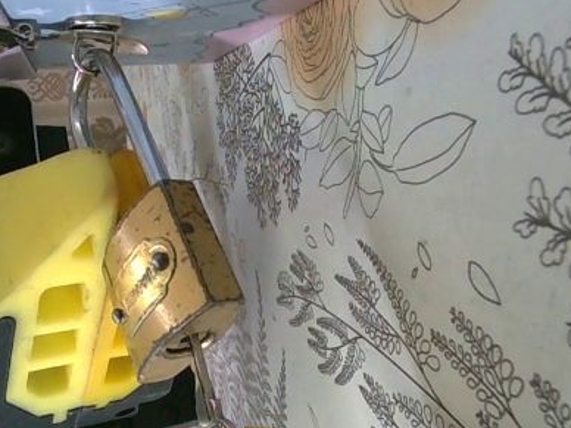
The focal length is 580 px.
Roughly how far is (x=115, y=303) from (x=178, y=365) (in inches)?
0.69

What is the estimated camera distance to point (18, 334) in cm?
11.3

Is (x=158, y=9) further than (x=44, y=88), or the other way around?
(x=44, y=88)

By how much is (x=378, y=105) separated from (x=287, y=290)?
0.065 m

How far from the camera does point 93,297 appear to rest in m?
0.119

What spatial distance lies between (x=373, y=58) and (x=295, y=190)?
0.151 feet

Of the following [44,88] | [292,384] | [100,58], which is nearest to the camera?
[100,58]

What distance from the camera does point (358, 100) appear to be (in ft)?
0.339

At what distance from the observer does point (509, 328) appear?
0.072 metres

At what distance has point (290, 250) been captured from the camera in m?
0.143

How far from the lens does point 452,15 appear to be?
78 mm

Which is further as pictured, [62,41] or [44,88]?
[44,88]

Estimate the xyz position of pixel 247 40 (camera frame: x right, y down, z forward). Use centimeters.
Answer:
(-1.0, -4.5, 15.0)

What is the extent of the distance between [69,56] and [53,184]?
34mm

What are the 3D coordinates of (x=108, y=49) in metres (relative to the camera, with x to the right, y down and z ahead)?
(-0.036, -0.033, 0.114)

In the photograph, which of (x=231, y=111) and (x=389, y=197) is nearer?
(x=389, y=197)

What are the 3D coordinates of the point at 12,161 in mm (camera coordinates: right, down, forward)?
(-95, -19, 191)

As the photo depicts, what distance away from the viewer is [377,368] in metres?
0.105

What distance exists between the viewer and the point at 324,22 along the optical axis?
0.374ft

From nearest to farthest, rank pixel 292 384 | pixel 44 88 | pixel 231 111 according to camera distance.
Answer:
pixel 292 384
pixel 231 111
pixel 44 88

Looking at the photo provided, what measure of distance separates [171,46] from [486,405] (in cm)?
10.6

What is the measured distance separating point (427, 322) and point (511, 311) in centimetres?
1.9

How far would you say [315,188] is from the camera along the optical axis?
126 mm
